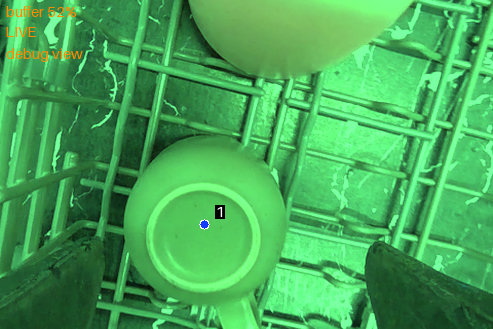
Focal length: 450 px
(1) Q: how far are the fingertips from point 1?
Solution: 0.5 inches
